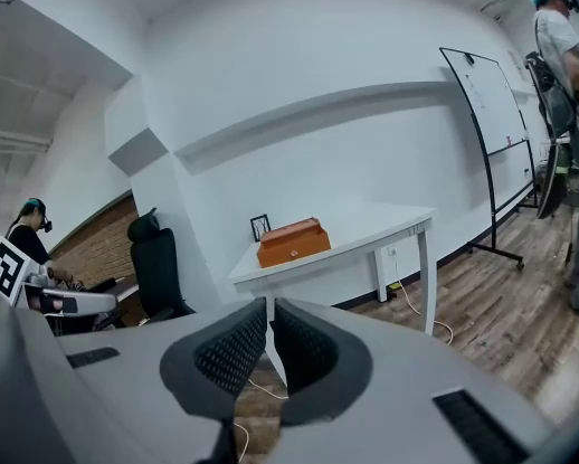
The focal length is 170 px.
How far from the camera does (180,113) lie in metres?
0.827

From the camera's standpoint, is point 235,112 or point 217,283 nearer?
point 235,112

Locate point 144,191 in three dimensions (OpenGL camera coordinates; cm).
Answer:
(-101.6, 26.6, -91.9)

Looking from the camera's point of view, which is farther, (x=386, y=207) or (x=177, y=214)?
(x=177, y=214)

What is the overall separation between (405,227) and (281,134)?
3.081 feet

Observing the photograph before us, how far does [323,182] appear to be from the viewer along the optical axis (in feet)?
3.683

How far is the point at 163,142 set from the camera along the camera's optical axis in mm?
815

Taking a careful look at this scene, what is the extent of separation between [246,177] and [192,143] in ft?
1.414

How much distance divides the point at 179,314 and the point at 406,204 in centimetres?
172.8

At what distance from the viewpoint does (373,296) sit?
1.329 m

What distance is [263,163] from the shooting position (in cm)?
108.4

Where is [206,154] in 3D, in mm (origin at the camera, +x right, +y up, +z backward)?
(-598, 556, -1054)

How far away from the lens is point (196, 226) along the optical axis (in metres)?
1.013

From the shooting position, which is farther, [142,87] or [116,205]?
[116,205]

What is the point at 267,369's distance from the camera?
99.0 centimetres

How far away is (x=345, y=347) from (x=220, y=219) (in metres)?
1.214

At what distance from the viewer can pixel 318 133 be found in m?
1.055
